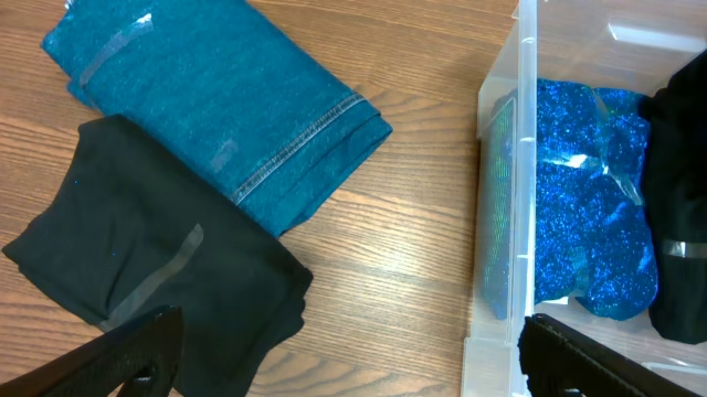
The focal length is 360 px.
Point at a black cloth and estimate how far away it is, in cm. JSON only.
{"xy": [124, 216], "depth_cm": 30.0}
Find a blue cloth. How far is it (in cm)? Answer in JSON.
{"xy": [182, 64], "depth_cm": 32.9}
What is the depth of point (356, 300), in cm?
33.9
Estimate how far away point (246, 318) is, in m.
0.284
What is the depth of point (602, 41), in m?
0.320
